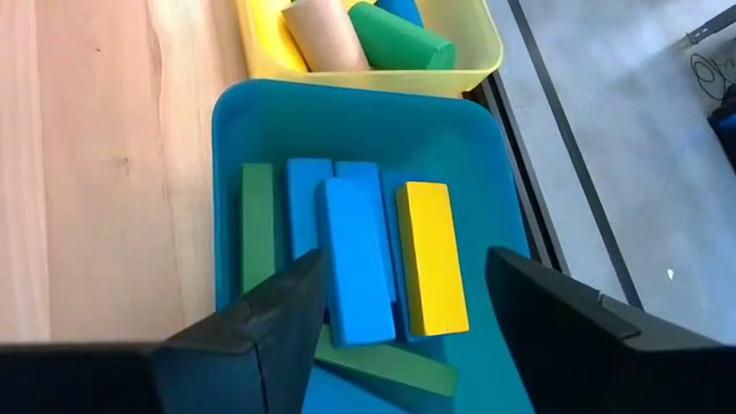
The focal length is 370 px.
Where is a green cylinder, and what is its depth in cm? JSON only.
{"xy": [400, 37], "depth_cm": 19.2}
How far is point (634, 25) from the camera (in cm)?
199.7
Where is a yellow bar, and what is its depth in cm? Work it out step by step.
Location: (429, 255)
Edge pixels: (423, 181), (440, 335)
Size in pixels = √((440 − 423)² + (335 − 181)²) = 155 px
Physical size ≈ 7.5 cm
Depth = focal length × physical size ÷ size in pixels = 370 × 7.5 ÷ 155 = 17.9 cm
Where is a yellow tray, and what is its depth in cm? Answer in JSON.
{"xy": [483, 58], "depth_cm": 19.5}
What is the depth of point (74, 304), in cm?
15.4
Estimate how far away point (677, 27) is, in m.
2.165
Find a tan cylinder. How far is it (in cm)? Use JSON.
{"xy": [326, 37], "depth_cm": 18.1}
